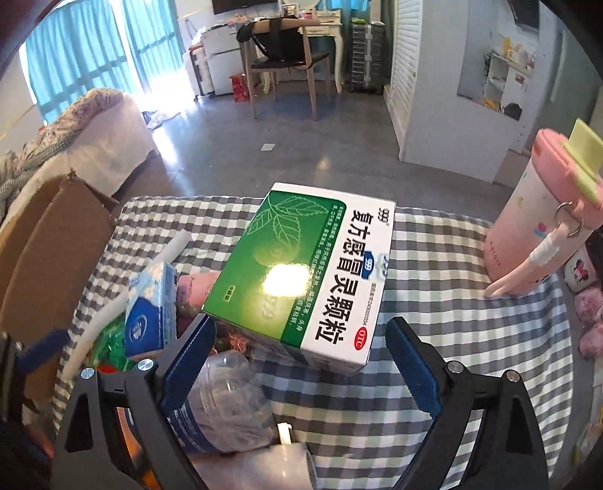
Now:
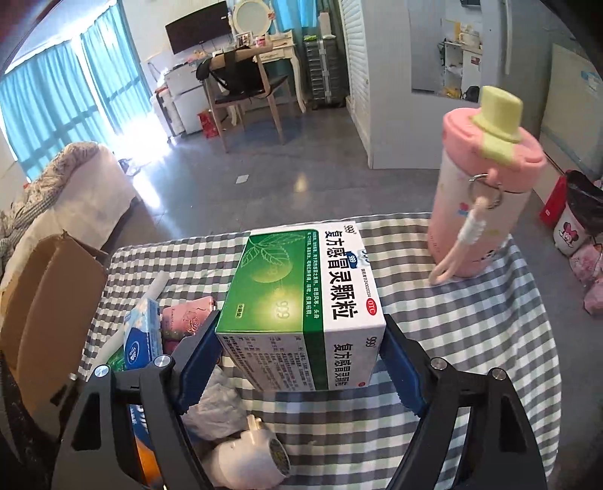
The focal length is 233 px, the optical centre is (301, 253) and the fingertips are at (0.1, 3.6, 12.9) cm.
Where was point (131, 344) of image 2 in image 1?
[136, 317]
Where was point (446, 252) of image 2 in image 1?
[511, 268]
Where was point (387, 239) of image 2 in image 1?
[446, 239]
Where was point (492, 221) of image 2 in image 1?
[563, 249]
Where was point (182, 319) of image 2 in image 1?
[204, 292]
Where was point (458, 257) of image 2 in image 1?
[520, 275]
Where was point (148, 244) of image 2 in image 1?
[168, 197]
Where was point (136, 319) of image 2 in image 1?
[146, 286]
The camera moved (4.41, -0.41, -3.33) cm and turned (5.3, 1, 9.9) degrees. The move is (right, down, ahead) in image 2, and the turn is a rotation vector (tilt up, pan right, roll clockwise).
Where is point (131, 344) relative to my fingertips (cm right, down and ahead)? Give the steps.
In image 1: (136, 317)
Lens distortion: too large to triangulate
Depth ~ 16.0 cm
Right of the camera ~ -15.7 cm
Down from the camera ~ 8.4 cm
Offset = (right, down, depth) - fingertips = (-15.7, 8.4, 16.0) - (0.1, 3.6, 12.9) = (-15.8, 4.8, 3.1) cm
Is that point where the fingertips would close? no
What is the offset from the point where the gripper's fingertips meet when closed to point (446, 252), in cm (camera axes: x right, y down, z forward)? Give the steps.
In image 1: (511, 268)
Lens distortion: too large to triangulate
Depth ~ 17.2 cm
Right of the camera ~ 12.4 cm
Down from the camera ~ 0.0 cm
Offset = (right, down, depth) - fingertips = (12.4, 0.0, 17.2) - (0.1, 3.6, 12.9) = (12.3, -3.6, 4.3) cm
Is that point where the fingertips would close? no
